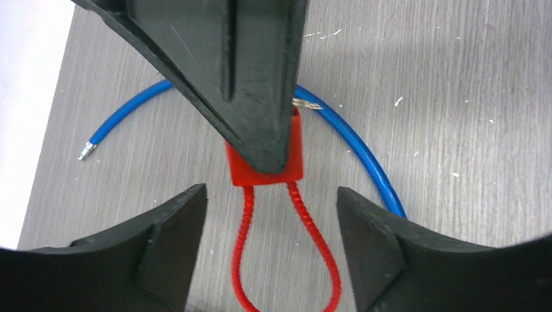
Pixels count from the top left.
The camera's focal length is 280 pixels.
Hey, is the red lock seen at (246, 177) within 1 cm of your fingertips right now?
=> No
